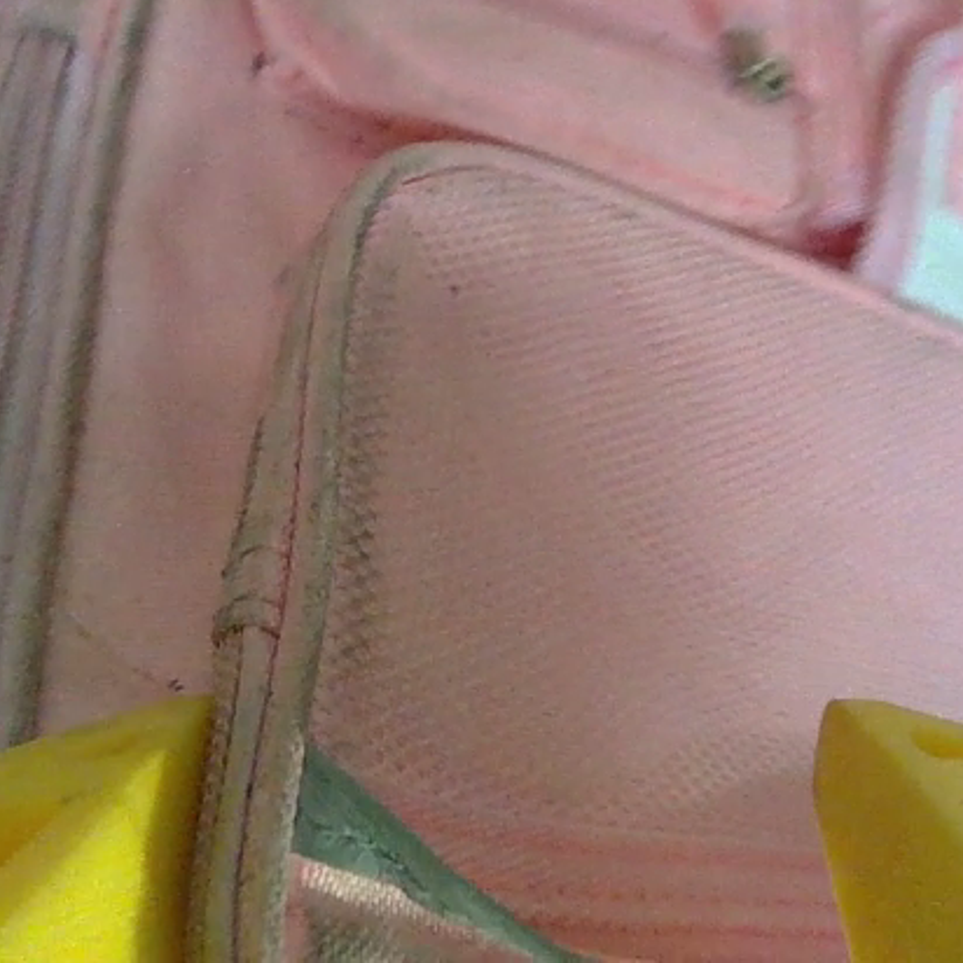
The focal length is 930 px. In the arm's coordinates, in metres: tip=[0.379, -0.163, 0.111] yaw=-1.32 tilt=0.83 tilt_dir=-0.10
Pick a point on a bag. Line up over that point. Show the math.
Bag: pixel (620, 485)
Going straight down, the gripper lands at: (453, 735)
Offset right in the picture ~ 0.027 m
Offset up in the picture ~ 0.035 m
Picture right, in the arm's axes = (cos(yaw), sin(yaw)) = (cos(-1.32), sin(-1.32)) = (0.248, -0.969)
Picture up, in the arm's axes = (-sin(yaw), cos(yaw)) = (0.969, 0.248)
Move = offset right * picture right + offset up * picture up = 0.027 * (0.248, -0.969) + 0.035 * (0.969, 0.248) = (0.041, -0.017) m
Goal = tip + move = (0.379, -0.163) + (0.041, -0.017) = (0.420, -0.180) m
Length of the move = sqrt(0.041**2 + (-0.017)**2) = 0.044 m
Lined up before the move (within 0.02 m)? 0.044 >= 0.02, so no
